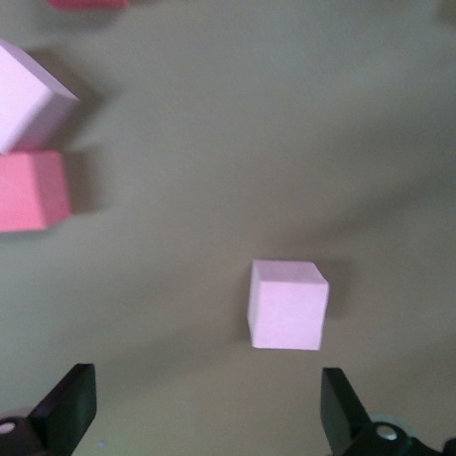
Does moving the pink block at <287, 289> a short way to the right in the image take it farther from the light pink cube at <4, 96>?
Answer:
yes
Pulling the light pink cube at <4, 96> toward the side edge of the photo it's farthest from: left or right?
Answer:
right
